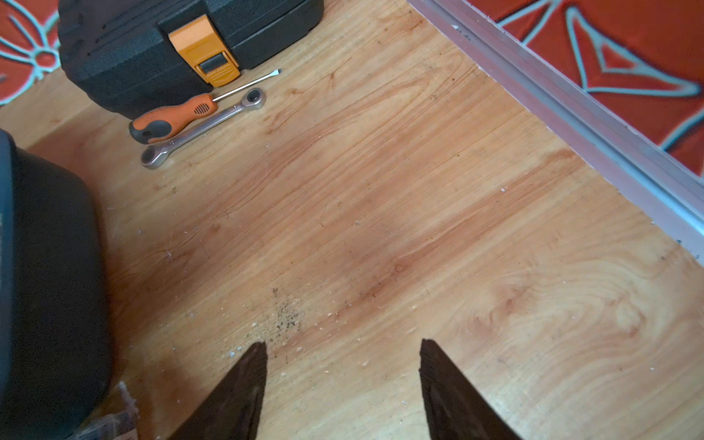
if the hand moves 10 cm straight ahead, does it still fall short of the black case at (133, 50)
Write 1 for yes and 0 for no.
1
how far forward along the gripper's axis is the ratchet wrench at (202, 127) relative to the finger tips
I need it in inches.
About 7.6 in, forward only.
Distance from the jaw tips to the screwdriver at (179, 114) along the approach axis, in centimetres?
That'd be 19.3 cm.
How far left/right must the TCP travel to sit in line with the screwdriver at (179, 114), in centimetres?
From here, 16.5 cm to the left.
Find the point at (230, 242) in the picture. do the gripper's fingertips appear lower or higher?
In the picture, the gripper's fingertips appear lower than the point at (230, 242).
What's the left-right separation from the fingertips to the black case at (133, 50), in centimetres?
Roughly 17.9 cm to the left.
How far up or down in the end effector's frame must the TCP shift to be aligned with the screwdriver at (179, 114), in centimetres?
It's 6.3 cm up in the gripper's frame.
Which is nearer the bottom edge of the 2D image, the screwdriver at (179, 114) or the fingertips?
The fingertips are closer to the bottom edge than the screwdriver at (179, 114).
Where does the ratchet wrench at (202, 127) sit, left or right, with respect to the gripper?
left
